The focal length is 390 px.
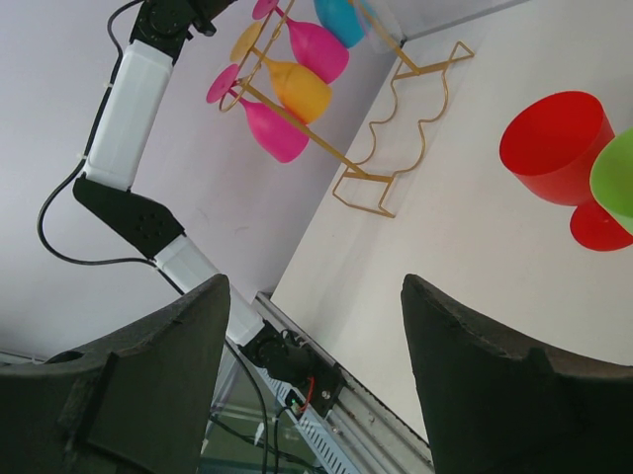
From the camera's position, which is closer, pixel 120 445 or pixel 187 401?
pixel 120 445

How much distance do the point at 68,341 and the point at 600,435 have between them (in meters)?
0.924

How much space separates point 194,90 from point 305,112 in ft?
0.908

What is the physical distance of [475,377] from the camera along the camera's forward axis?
0.081 metres

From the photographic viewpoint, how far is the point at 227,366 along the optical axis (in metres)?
0.901

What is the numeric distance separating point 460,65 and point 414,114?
11.8 cm

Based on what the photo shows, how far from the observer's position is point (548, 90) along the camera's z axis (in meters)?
0.550

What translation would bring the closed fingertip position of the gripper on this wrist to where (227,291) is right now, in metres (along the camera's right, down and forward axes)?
(-0.032, 0.004, -0.006)

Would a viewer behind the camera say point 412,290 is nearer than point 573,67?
Yes

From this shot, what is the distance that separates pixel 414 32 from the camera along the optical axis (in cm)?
92.5

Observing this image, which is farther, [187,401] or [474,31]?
[474,31]

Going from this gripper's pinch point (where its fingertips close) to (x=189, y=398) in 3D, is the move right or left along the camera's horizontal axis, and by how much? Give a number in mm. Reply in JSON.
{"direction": "left", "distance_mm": 32}

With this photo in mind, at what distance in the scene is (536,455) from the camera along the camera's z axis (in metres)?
0.063

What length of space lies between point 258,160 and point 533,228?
23.69 inches

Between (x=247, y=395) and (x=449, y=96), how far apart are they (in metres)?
0.797

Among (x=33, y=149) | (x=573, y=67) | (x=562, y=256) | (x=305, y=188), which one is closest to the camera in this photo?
(x=562, y=256)

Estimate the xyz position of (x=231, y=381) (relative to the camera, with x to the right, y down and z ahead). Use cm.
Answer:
(-20.6, 34.1, 90.3)

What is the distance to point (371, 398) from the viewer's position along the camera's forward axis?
0.556 m

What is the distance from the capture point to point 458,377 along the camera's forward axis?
0.293 feet

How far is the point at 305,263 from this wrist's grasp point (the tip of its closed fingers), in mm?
706

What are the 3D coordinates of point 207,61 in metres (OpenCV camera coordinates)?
(-0.233, -0.362, 0.793)

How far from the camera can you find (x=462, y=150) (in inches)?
24.79

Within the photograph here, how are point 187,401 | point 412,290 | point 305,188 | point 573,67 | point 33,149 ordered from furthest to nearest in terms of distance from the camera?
point 305,188
point 33,149
point 573,67
point 412,290
point 187,401

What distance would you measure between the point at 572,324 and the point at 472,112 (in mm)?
394

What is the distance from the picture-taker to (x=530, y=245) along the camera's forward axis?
1.546ft

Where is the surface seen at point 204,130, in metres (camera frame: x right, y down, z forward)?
(-0.246, -0.226, 0.819)

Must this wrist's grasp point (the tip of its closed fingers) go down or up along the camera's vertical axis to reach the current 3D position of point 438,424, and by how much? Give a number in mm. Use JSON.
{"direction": "down", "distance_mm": 34}
